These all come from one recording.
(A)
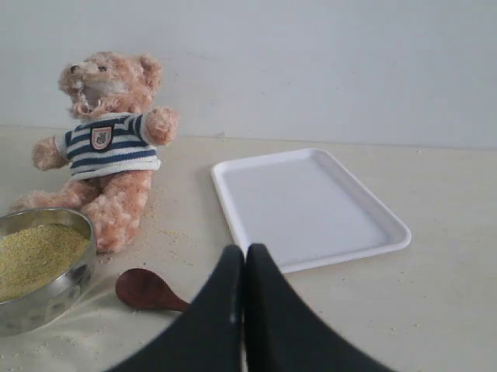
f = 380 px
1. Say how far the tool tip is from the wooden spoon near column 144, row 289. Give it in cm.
28.7
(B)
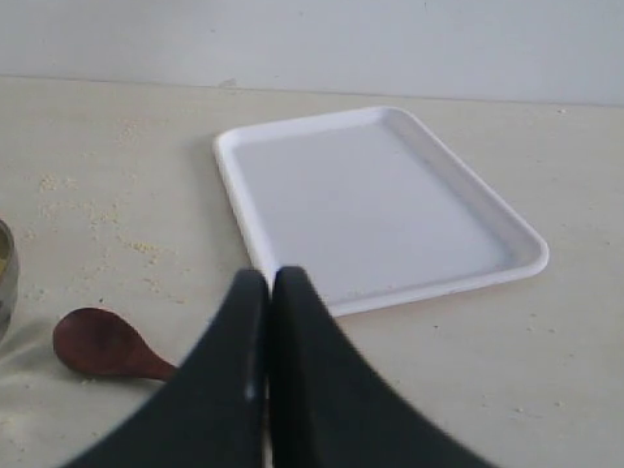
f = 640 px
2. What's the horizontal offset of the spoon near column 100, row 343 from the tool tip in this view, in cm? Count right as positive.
-9.7
